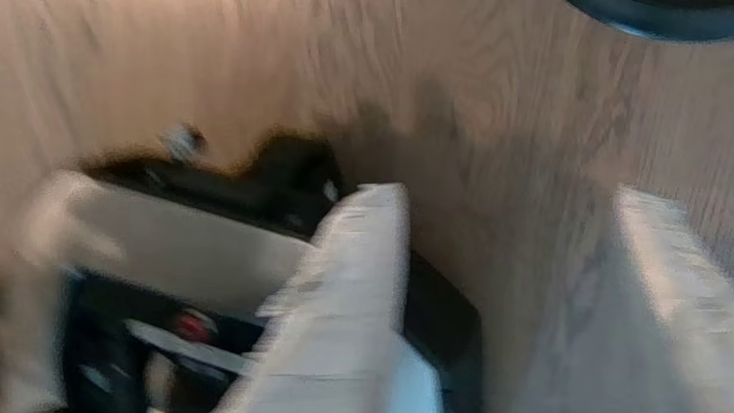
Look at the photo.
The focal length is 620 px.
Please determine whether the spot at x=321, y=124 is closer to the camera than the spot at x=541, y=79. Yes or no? No.
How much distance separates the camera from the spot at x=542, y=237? ~0.692 meters.
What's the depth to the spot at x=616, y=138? ~0.618 meters.
